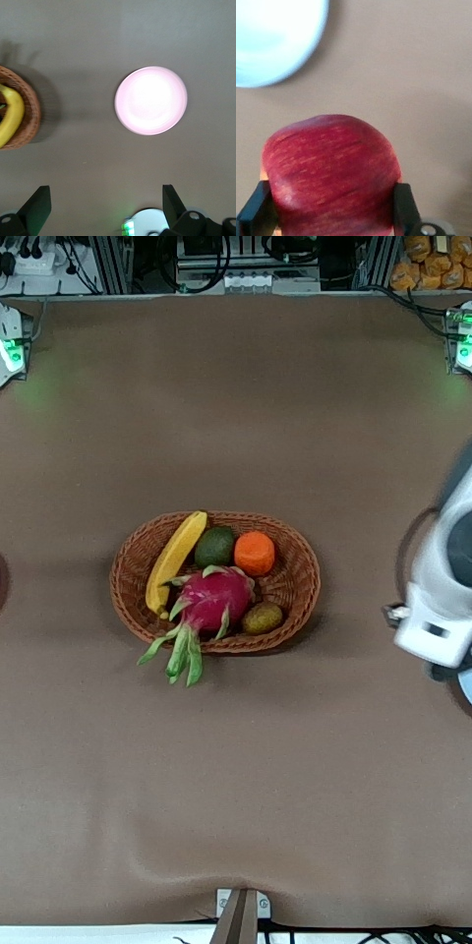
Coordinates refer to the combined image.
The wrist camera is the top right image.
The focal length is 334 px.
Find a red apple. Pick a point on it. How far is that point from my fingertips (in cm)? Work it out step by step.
Where the fingertips would meet: at (334, 211), depth ~ 16.4 cm
Red apple: at (331, 189), depth ~ 13.0 cm
Forward = object depth - fingertip depth = 13.0 - 16.4 = -3.4 cm
Right of the fingertips ~ 0.1 cm
Down from the fingertips ~ -2.2 cm
Straight-line distance = sqrt(forward**2 + right**2 + down**2) = sqrt((-3.4)**2 + 0.1**2 + (-2.2)**2) = 4.1 cm
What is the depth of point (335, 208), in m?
0.128
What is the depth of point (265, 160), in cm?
14.2
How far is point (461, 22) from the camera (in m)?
0.325
